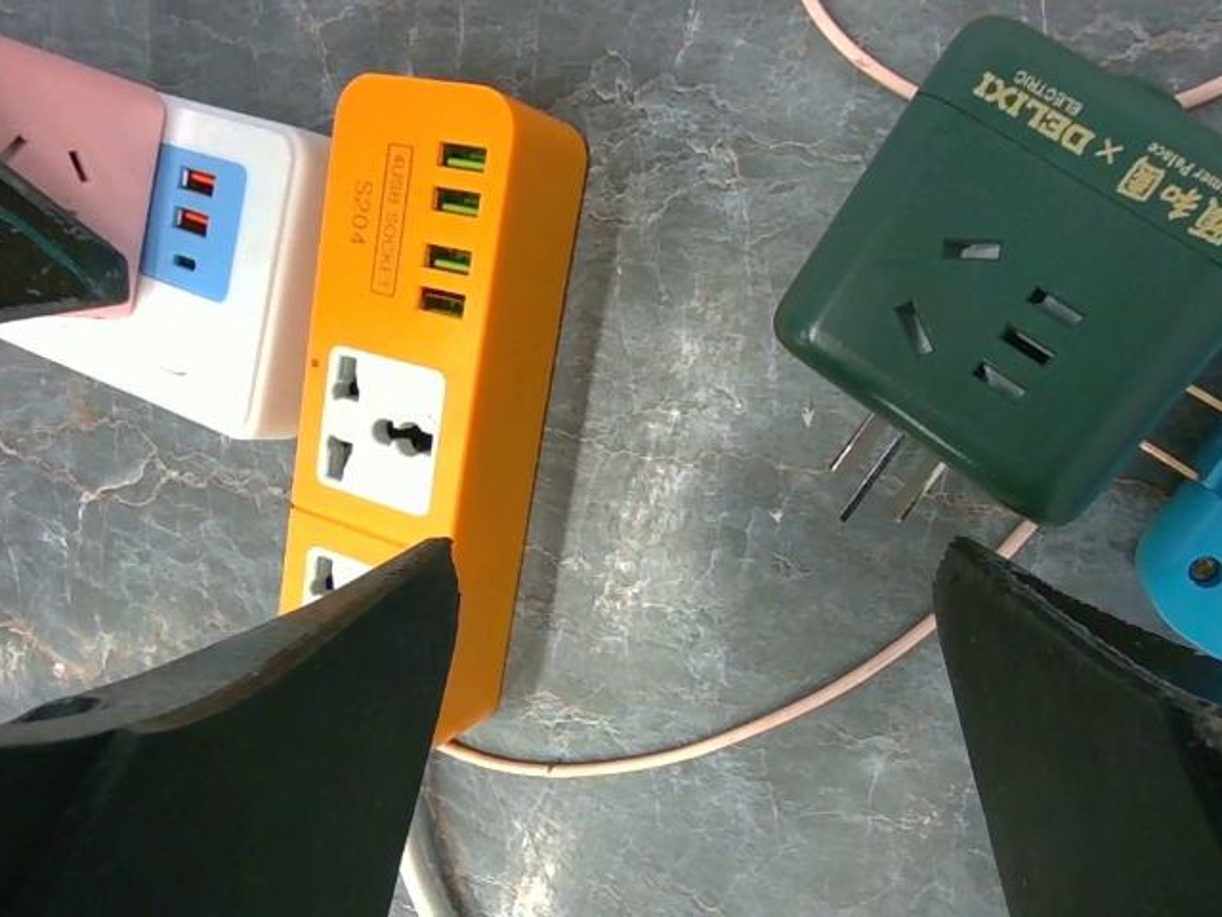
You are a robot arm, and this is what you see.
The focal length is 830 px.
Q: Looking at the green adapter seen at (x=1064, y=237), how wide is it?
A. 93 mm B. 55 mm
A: B
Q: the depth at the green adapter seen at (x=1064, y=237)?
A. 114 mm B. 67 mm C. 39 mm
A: A
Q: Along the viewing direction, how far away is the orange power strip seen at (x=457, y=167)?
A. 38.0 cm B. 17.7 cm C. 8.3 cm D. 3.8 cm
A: B
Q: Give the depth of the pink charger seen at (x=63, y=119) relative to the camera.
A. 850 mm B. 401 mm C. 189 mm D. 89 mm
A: C
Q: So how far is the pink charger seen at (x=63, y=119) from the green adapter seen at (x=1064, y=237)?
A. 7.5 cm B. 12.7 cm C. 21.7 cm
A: C
